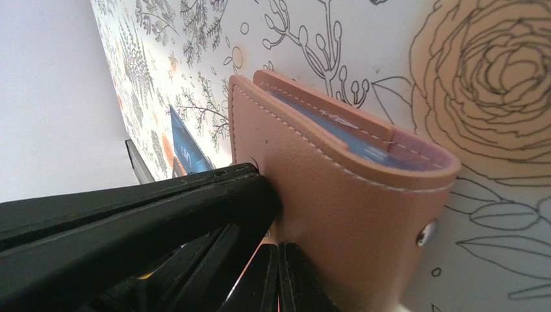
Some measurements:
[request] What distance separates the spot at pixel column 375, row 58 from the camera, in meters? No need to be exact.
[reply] Around 0.06 meters.
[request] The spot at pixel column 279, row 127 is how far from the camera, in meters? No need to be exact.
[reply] Maybe 0.08 meters.
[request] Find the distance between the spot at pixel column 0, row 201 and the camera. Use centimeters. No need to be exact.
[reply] It's 55 centimeters away.
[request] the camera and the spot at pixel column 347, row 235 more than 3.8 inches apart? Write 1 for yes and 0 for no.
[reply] 0
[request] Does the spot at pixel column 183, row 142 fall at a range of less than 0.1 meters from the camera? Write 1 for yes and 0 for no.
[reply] 0
